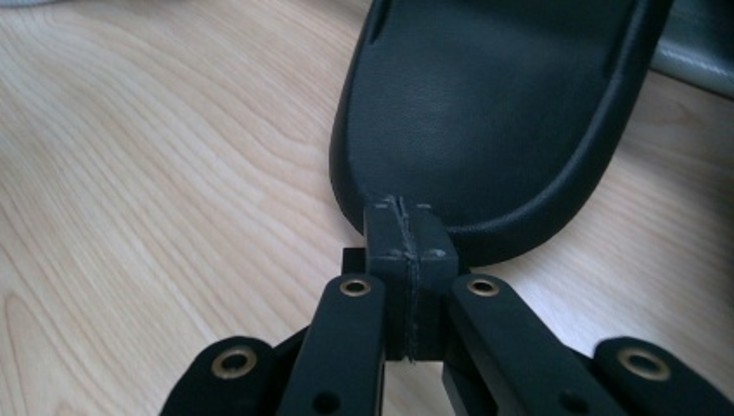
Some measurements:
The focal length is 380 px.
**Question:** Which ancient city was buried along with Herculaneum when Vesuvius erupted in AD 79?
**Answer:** Pompeii

**Question:** how far away is the spot at [492, 113] from point [296, 144]
(Unit: millimeters) Roughly is fine.
**Answer:** 86 millimeters.

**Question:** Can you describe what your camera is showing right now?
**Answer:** My black gripper, with brass-coloured rings at its joints, is at the rounded end of a black, rimmed object on a pale wood-grain surface.

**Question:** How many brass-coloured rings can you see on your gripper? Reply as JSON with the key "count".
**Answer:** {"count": 4}

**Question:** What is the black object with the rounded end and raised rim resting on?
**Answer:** It is resting on a light surface with a wood-grain pattern.

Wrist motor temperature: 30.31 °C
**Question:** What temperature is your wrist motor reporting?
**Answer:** My wrist motor is reporting 30.31 °C.

